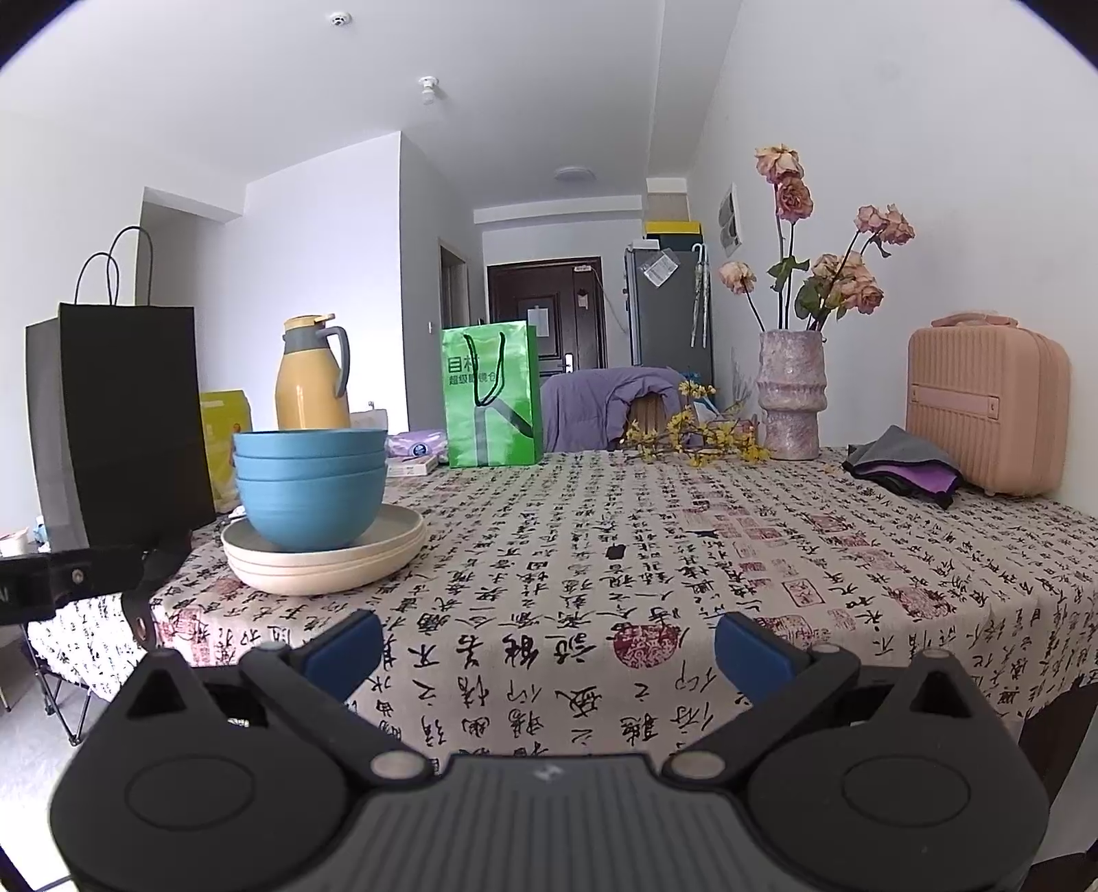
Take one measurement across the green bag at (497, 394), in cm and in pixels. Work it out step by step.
Actual size ≈ 19.2 cm
Opposite edges: (443, 397), (540, 392)
Apparent size = sqrt((540 - 443)^2 + (397 - 392)^2) = 97 px
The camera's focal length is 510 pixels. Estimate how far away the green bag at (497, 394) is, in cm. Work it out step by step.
Depth = focal length * actual size / apparent size = 510 * 19.2 / 97 = 100.9 cm
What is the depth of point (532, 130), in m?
3.02
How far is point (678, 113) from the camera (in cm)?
252.3
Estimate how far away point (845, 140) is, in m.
0.99
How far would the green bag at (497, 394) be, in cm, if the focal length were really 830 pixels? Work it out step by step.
Depth = focal length * actual size / apparent size = 830 * 19.2 / 97 = 164.3 cm
